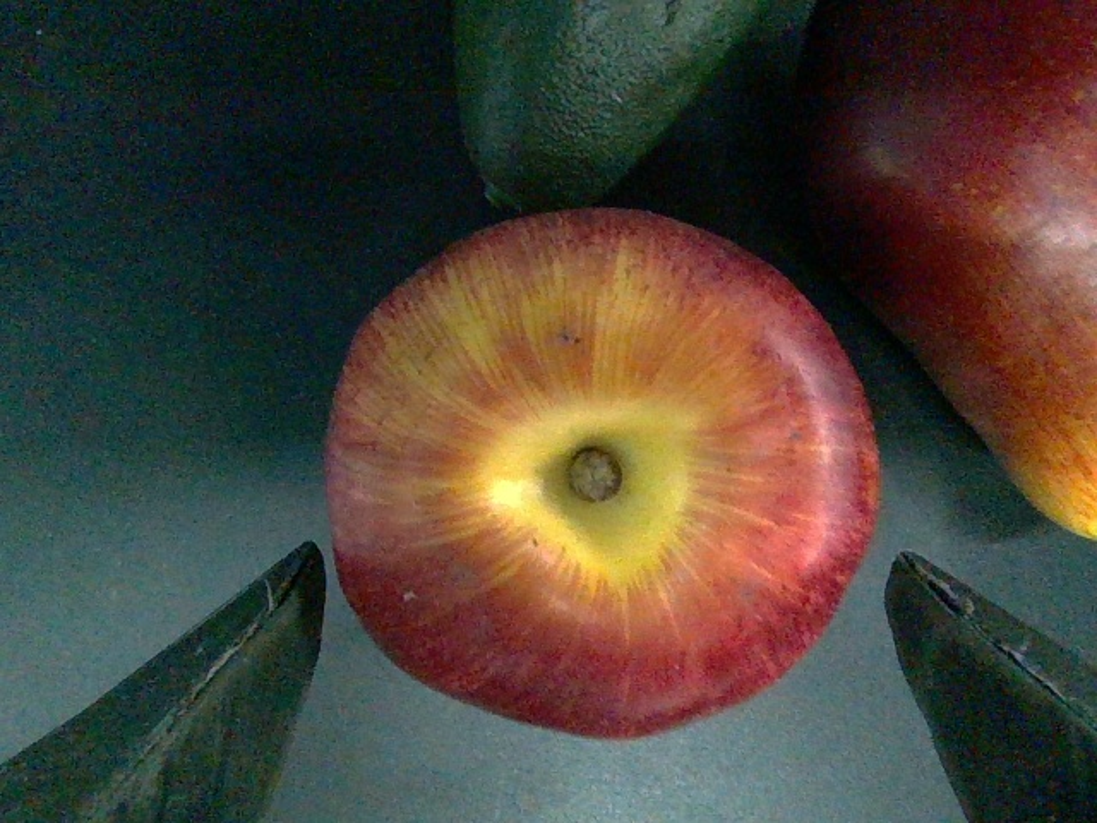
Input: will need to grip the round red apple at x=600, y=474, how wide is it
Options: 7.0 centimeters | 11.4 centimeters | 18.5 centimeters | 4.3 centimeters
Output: 7.0 centimeters
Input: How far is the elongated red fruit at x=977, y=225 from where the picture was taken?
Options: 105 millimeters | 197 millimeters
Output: 105 millimeters
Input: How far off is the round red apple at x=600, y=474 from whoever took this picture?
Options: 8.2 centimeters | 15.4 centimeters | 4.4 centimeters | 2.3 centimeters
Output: 8.2 centimeters
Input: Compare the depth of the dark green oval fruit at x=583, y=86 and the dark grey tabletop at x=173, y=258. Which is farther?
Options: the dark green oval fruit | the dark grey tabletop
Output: the dark grey tabletop
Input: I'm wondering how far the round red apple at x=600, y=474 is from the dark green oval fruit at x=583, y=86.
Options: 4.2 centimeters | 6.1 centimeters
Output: 6.1 centimeters
